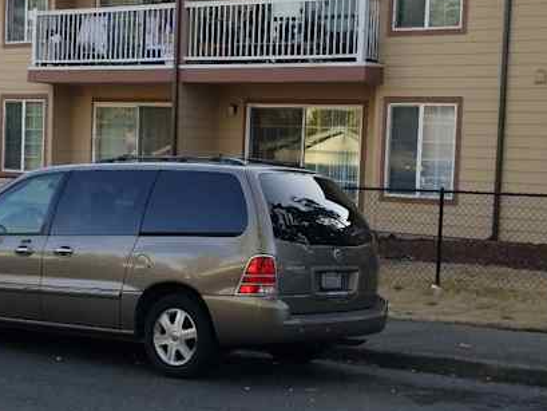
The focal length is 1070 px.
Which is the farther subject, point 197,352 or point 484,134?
point 484,134

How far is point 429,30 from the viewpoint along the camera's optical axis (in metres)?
17.8

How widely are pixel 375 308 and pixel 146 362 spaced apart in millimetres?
1946

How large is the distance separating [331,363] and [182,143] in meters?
11.1

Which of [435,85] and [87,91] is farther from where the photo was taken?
[87,91]

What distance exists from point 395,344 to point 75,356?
2.79 meters

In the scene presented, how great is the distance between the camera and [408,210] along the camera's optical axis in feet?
59.3

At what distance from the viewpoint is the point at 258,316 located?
7.92 meters

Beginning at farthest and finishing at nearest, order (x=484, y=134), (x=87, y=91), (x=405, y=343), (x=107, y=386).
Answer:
(x=87, y=91) → (x=484, y=134) → (x=405, y=343) → (x=107, y=386)

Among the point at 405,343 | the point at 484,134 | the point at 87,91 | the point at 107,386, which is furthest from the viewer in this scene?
the point at 87,91

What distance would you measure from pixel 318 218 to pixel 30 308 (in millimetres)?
2633

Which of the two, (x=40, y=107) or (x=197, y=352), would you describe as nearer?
(x=197, y=352)

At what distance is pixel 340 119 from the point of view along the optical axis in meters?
19.1

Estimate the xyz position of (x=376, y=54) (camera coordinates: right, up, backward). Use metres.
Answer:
(1.74, 2.57, -18.12)

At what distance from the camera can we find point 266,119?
790 inches

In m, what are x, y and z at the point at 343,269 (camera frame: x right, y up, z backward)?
(0.54, -0.50, -8.44)

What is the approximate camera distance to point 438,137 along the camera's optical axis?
58.7ft

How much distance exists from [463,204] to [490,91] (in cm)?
186

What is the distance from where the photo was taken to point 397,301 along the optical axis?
1211cm

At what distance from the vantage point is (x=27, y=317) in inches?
358

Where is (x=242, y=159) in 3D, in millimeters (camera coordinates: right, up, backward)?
(-258, 380, -8850)

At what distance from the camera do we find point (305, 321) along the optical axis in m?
8.07

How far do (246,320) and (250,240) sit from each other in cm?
60
